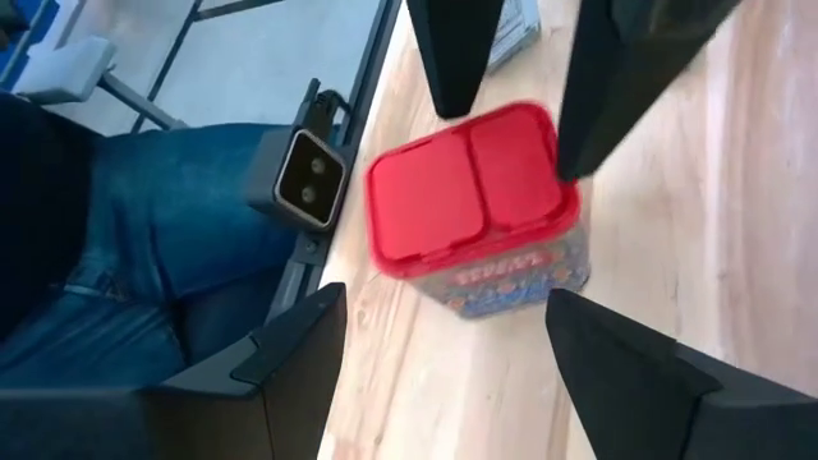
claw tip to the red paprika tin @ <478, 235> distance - 0.02m.
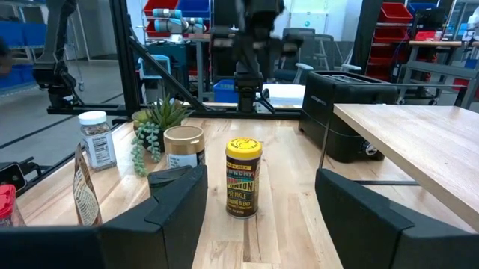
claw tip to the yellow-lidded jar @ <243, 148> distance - 0.21m.
